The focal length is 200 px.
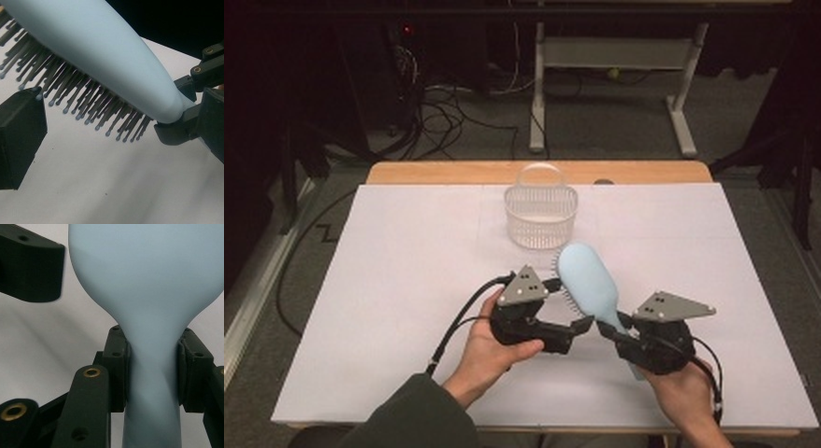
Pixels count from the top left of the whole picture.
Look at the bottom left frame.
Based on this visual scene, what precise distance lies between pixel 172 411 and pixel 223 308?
17.5 centimetres

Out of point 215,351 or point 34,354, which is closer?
point 215,351

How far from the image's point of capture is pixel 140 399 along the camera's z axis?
3.05 inches

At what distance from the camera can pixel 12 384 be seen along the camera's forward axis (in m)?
0.19

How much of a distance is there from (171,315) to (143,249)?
25 mm

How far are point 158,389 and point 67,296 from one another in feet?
0.65

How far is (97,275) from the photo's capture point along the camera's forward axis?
7.1 centimetres

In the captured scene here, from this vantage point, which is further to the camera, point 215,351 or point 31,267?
point 215,351

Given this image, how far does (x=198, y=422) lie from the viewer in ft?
0.48

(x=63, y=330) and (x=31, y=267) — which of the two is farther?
(x=63, y=330)

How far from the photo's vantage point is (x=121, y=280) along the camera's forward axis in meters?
0.07

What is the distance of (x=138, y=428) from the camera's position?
0.254 ft

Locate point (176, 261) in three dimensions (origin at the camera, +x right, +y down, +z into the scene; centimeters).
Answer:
(2.1, -2.5, 6.5)

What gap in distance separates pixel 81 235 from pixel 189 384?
0.06 metres

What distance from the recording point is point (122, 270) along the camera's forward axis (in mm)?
68

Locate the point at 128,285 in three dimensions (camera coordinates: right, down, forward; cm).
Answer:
(0.6, -1.8, 7.0)

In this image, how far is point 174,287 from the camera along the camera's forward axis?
6.8cm

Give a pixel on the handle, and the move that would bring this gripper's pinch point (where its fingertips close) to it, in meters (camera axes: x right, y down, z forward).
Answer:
[152,378], offset (-0.005, 0.010, -0.035)
